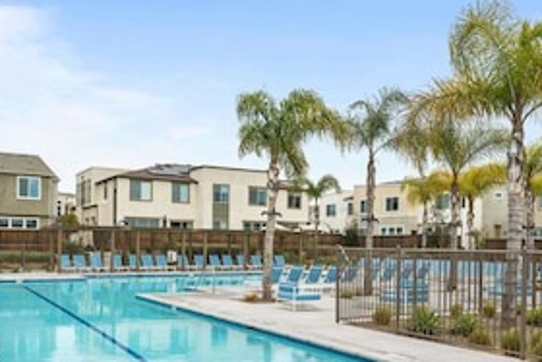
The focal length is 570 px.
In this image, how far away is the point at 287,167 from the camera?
19500mm

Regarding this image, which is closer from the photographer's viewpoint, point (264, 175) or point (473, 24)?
point (473, 24)

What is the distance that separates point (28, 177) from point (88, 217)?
8677 mm

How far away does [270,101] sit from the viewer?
1770cm

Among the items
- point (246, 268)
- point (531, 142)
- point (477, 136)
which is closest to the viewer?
point (477, 136)

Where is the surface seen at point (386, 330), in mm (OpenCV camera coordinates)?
(2239, 2962, 11236)

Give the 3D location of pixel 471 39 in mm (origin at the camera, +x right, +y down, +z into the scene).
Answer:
(3846, -2696, 12050)

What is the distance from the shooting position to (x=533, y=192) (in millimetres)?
29041

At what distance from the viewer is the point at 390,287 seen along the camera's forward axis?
1353 centimetres

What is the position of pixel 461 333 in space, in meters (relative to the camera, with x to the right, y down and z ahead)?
(3.31, 2.71, 10.15)

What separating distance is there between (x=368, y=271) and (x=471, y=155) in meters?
12.5

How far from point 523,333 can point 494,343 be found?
1042mm

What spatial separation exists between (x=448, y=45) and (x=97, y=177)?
113ft

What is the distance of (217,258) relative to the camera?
3258cm

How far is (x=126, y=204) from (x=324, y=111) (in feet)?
77.7

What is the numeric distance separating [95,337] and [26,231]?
1996 cm

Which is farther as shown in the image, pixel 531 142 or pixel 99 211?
pixel 99 211

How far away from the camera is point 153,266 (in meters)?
30.0

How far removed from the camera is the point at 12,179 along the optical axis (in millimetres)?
35910

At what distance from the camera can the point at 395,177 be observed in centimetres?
5197

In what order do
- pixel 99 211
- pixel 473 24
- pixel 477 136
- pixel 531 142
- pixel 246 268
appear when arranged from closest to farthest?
pixel 473 24 < pixel 477 136 < pixel 531 142 < pixel 246 268 < pixel 99 211

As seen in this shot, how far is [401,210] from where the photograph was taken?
1951 inches
